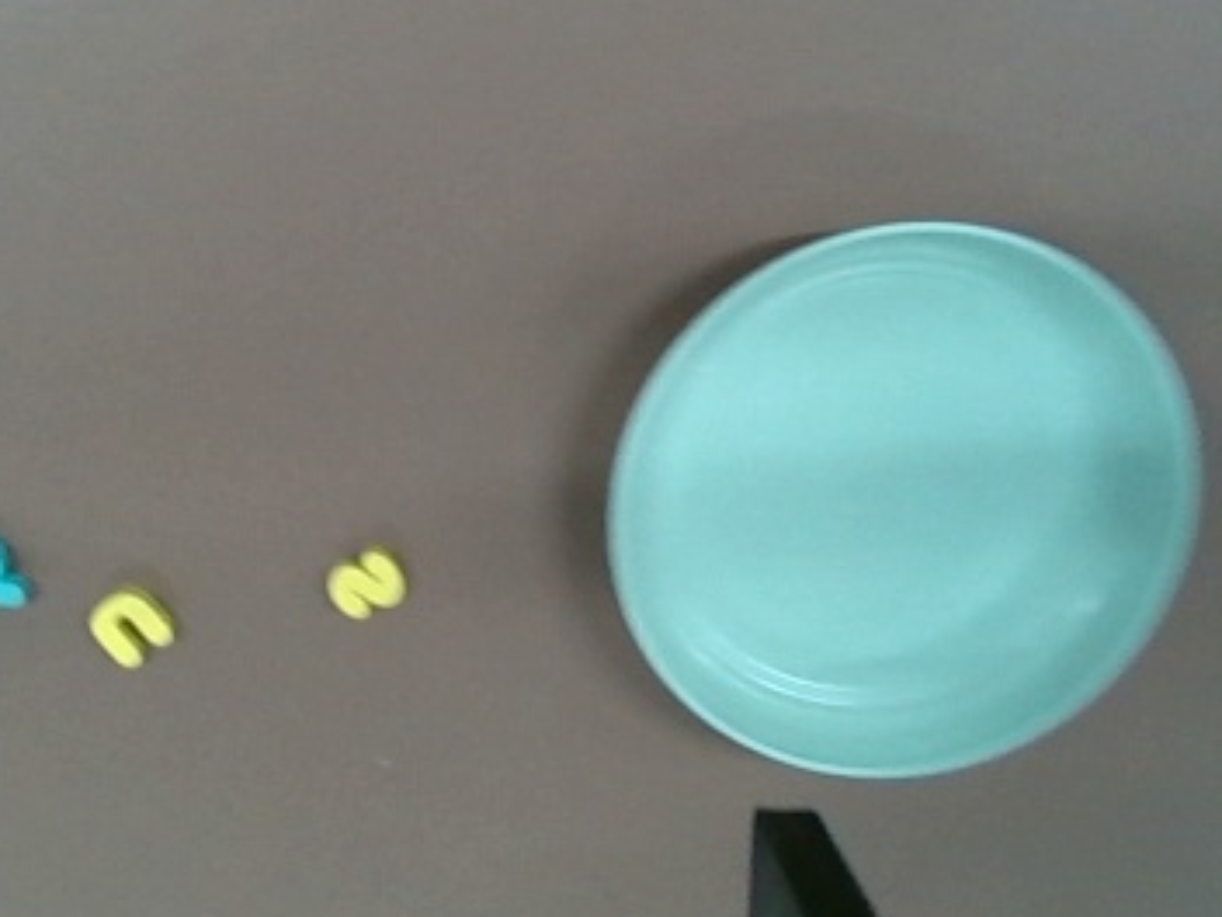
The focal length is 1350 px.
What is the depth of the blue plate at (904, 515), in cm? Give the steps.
Physical size ≈ 19.8 cm
Edges: (612, 500), (1195, 500)
Apparent size = 1195 − 612 = 583 px
Distance = focal length × physical size ÷ apparent size = 1350 × 19.8 ÷ 583 = 45.8 cm
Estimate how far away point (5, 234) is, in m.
0.448
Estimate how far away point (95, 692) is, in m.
0.490
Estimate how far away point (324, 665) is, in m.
0.490
